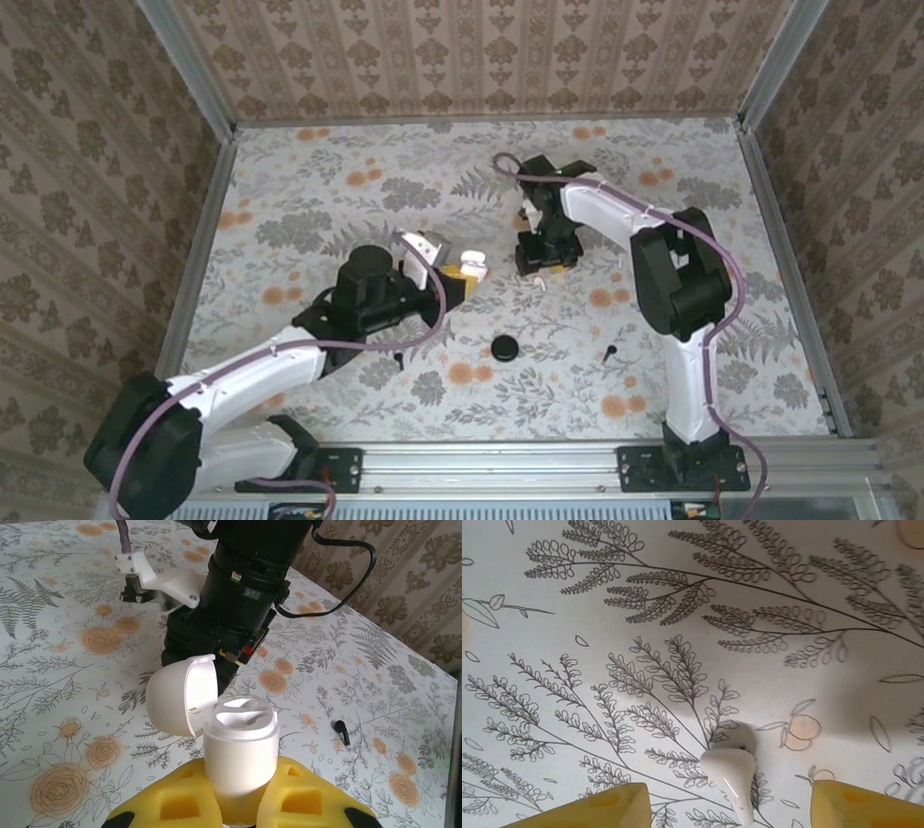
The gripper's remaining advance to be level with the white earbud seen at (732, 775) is 1.4 cm.
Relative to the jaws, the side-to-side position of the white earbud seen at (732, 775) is 0.1 cm right.
